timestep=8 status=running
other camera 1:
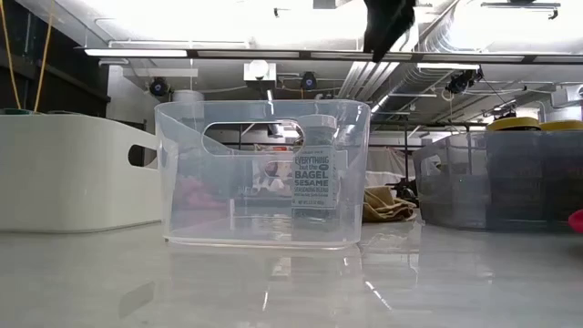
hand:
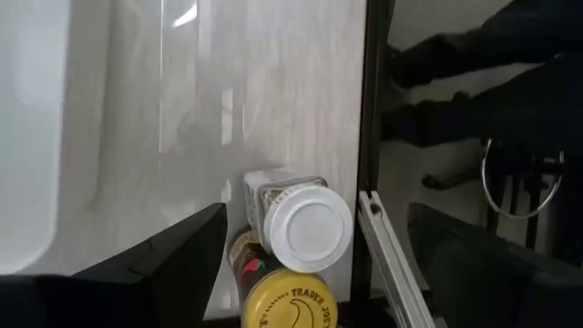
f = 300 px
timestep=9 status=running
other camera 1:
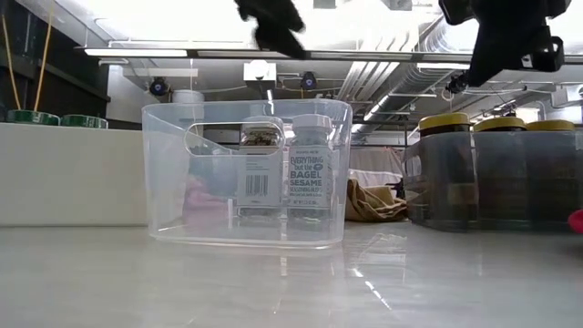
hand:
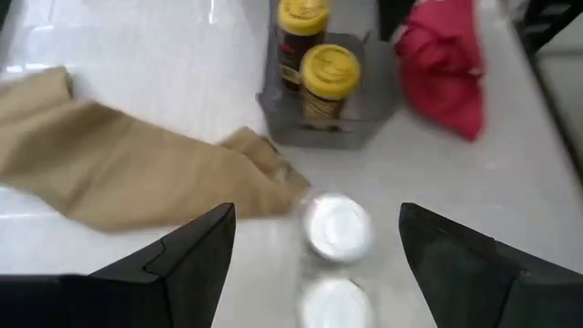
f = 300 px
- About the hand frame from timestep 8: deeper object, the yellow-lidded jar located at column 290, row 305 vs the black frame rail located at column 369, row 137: black frame rail
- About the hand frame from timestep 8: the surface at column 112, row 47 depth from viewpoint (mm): 212
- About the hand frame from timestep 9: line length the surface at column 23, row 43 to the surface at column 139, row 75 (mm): 164
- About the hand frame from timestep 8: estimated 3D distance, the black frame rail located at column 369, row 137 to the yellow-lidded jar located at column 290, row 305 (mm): 186
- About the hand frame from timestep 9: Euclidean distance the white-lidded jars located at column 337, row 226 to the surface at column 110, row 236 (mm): 246
